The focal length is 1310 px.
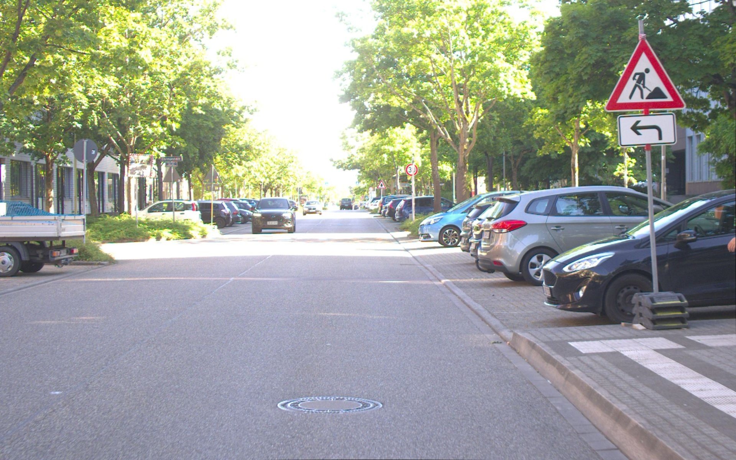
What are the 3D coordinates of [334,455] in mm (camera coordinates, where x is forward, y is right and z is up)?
(7905, -186, -1377)

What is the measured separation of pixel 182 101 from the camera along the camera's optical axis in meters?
53.6

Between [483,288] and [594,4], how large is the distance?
1155cm

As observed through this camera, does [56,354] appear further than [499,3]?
No

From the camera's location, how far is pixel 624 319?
1447 centimetres

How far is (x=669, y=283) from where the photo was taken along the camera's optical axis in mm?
14668

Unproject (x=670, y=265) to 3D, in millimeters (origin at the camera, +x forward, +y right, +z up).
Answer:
(14260, 3313, -431)

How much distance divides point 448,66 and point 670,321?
43612 millimetres

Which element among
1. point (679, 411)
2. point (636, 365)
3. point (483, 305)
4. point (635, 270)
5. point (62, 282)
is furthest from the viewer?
point (62, 282)

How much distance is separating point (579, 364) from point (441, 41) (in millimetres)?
42901

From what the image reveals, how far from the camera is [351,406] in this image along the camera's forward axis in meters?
9.77

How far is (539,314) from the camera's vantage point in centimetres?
1642

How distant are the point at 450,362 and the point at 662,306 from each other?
91.4 inches

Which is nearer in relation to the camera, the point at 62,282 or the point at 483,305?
the point at 483,305

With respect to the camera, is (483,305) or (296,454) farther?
(483,305)

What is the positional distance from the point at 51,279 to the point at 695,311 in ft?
48.9

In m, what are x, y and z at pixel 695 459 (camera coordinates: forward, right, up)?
(6.98, 1.75, -1.23)

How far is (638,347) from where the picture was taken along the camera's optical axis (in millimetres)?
11813

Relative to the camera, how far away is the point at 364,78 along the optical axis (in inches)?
2078

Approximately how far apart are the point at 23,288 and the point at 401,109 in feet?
138

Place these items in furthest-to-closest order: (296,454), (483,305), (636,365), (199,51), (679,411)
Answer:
(199,51)
(483,305)
(636,365)
(679,411)
(296,454)

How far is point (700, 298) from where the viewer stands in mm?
14414

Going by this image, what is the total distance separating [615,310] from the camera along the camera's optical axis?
1476 cm
